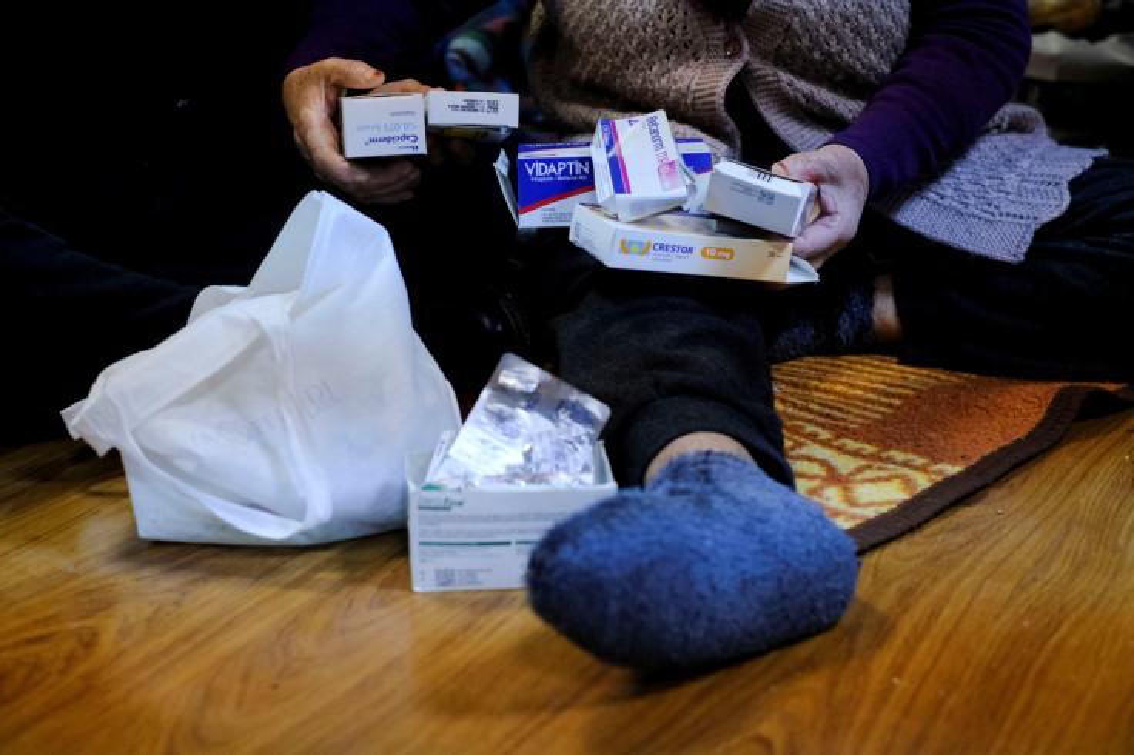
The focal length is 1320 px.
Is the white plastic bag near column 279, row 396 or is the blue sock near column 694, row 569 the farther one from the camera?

the white plastic bag

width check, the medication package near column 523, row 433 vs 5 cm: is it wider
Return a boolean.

true

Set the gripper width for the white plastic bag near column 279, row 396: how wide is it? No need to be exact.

20 cm

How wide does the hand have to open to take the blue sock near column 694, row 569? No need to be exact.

10 cm

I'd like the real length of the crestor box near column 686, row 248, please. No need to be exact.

16 cm

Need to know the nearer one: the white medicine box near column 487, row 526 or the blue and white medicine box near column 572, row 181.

the white medicine box

